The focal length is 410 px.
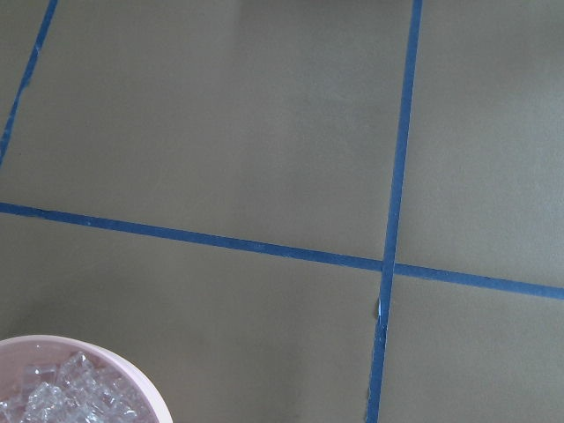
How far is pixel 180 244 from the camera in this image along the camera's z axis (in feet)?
1.270

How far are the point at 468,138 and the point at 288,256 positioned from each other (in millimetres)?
209

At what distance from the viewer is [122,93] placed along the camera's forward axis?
0.426 meters

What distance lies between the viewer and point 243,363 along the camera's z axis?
360 millimetres

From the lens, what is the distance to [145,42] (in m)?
0.438

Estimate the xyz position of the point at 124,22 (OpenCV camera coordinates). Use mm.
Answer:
(-173, -206, 445)

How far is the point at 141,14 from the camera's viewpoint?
0.447 m

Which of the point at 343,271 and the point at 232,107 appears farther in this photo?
the point at 232,107

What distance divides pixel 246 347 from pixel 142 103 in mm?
266

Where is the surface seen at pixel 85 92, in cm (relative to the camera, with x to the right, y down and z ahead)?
(-20.8, -12.4, 42.8)

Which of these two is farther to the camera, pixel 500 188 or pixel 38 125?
pixel 38 125

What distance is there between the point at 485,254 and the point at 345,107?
19.1 centimetres

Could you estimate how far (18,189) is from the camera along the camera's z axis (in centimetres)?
40.8

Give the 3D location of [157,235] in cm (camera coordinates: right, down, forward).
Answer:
(-12.0, 2.4, 39.0)

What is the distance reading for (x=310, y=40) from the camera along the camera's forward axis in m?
0.428

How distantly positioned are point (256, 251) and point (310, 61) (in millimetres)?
205

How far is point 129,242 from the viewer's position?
0.390m

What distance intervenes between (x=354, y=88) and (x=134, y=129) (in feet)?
0.749

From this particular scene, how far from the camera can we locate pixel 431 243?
375 millimetres

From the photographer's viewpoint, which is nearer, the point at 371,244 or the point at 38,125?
the point at 371,244

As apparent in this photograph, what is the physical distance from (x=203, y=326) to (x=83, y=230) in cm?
15.1
